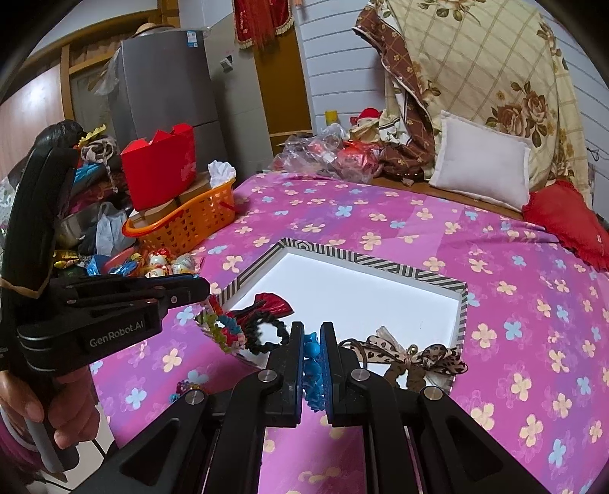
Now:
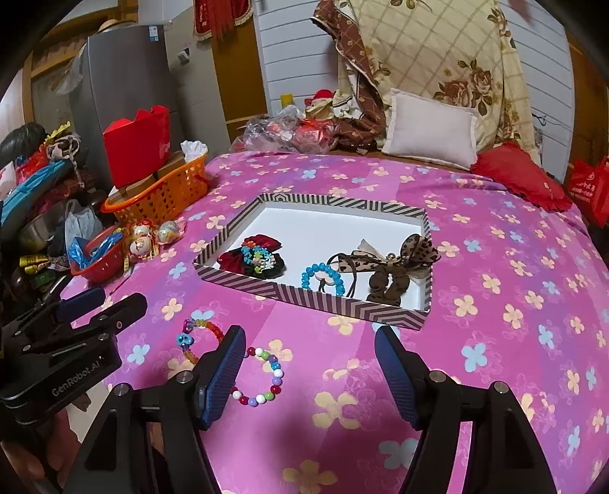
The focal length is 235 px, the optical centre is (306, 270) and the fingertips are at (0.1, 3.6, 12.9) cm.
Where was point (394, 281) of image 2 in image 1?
[407, 386]
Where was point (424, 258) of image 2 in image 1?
[448, 366]
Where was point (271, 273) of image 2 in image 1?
[272, 348]
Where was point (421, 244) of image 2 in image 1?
[446, 357]
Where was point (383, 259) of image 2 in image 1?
[401, 354]
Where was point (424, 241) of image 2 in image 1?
[451, 355]
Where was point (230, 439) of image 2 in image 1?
out of view
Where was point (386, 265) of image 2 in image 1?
[403, 362]
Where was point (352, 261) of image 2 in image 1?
[364, 351]
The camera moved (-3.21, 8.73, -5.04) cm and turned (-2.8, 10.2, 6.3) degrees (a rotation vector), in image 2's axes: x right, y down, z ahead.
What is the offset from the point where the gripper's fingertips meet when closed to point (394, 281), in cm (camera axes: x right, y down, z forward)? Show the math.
In image 1: (407, 386)
Lens distortion: too large to triangulate
Depth ~ 27.5 cm
Right of the camera ~ 10.8 cm
Down from the camera ~ 1.4 cm
Offset = (right, down, depth) - fingertips = (10.8, 1.4, 27.5) - (0.1, 3.6, 12.9) = (10.7, -2.2, 14.6) cm
Would closing now pinch that exact spot? no
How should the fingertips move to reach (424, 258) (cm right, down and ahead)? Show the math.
In image 1: (448, 366)
Lens distortion: too large to triangulate
Depth ~ 26.9 cm
Right of the camera ~ 14.8 cm
Down from the camera ~ -1.5 cm
Offset = (right, down, depth) - fingertips = (14.8, -1.5, 26.9) - (0.1, 3.6, 12.9) = (14.7, -5.1, 14.0) cm
Would closing now pinch that exact spot? no
